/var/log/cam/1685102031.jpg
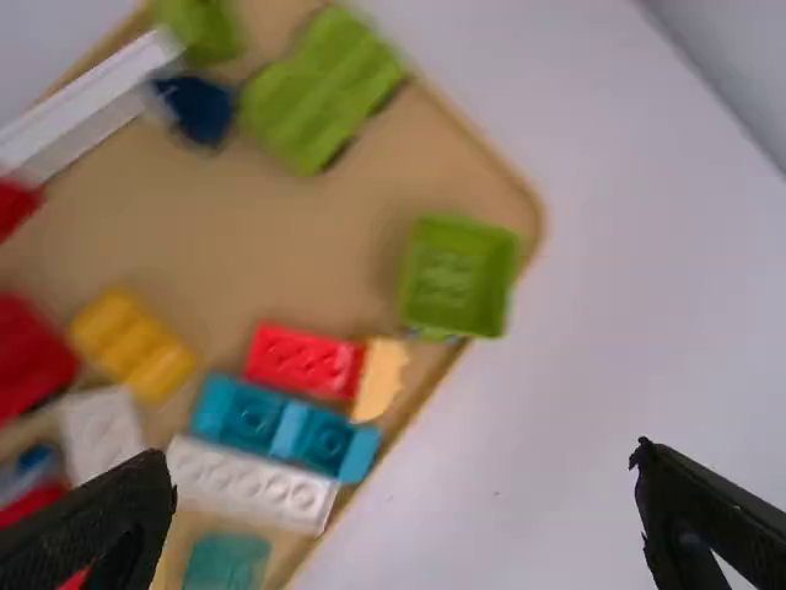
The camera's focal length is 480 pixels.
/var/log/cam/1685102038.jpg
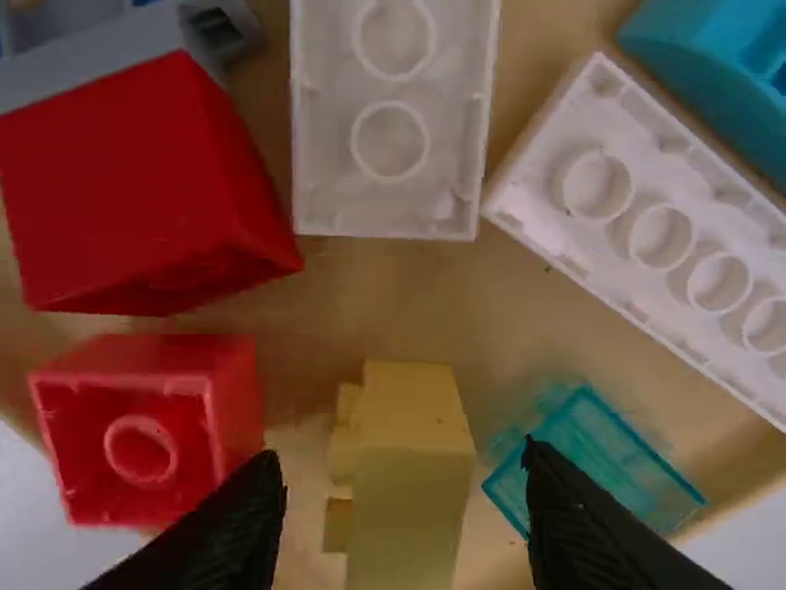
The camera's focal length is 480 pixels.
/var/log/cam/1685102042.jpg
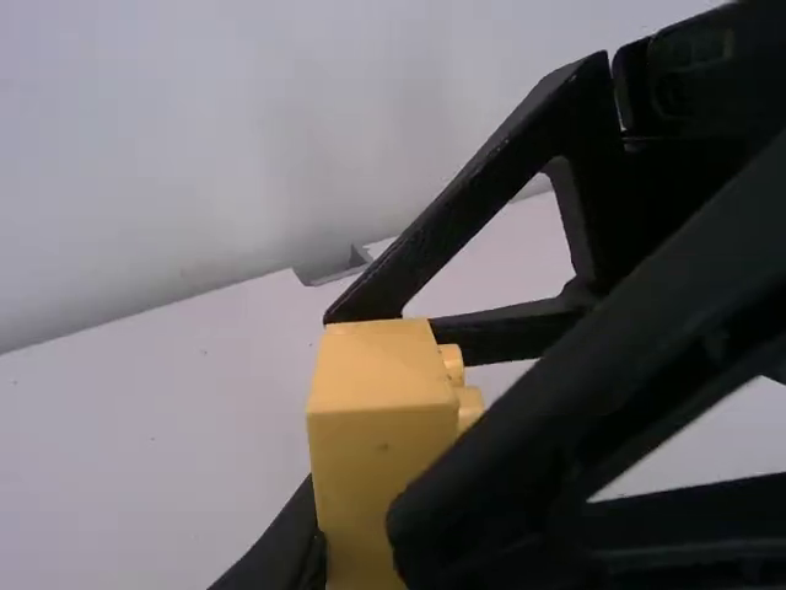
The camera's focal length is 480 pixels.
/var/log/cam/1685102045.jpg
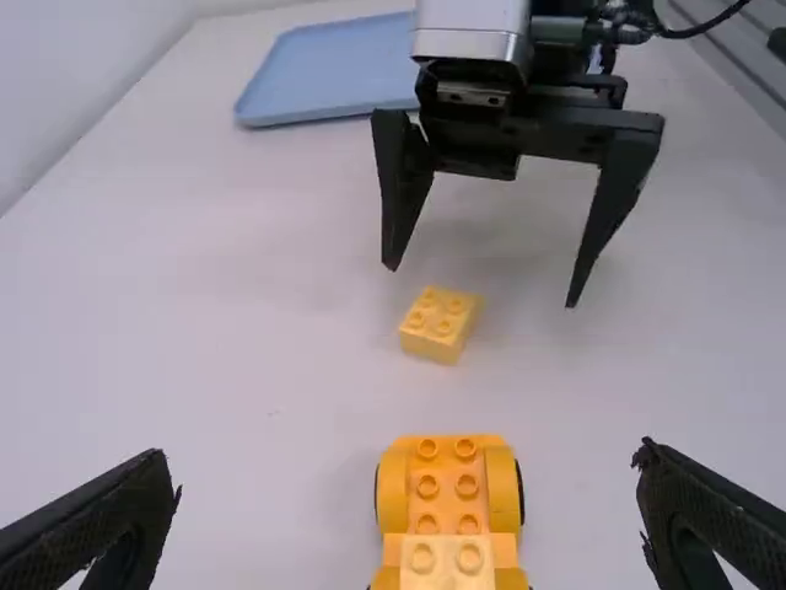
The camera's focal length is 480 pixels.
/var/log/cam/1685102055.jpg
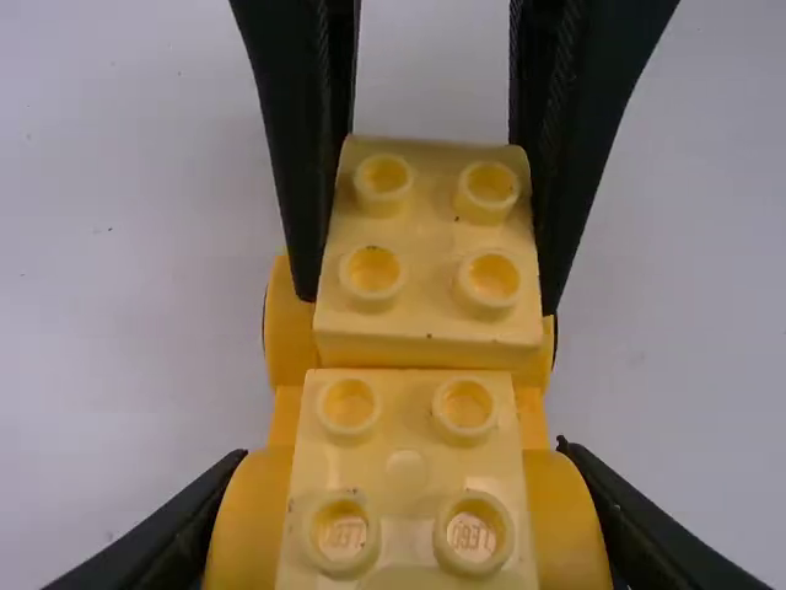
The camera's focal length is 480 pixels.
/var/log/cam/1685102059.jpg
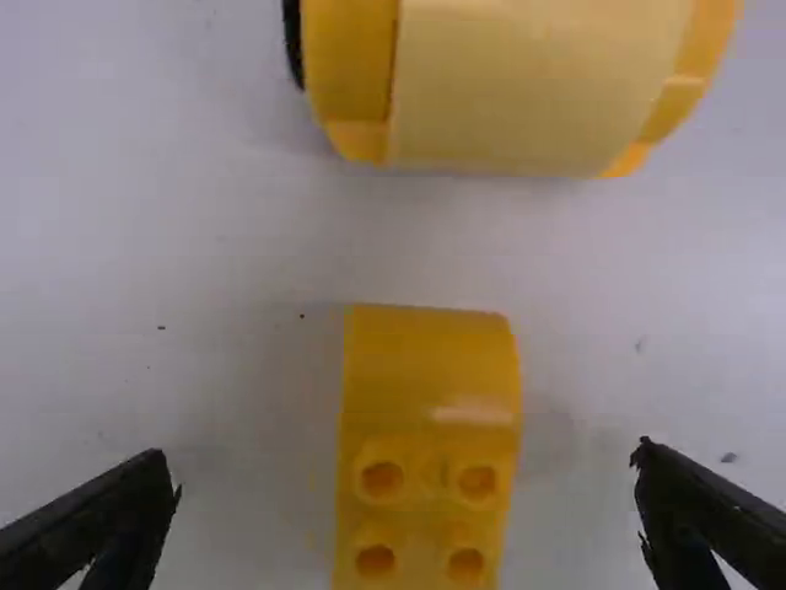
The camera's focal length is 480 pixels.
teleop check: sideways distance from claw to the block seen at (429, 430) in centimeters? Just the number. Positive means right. +0.4
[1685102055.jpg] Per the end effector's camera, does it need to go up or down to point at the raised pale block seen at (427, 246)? up
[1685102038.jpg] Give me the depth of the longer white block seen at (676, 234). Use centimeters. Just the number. 8.6
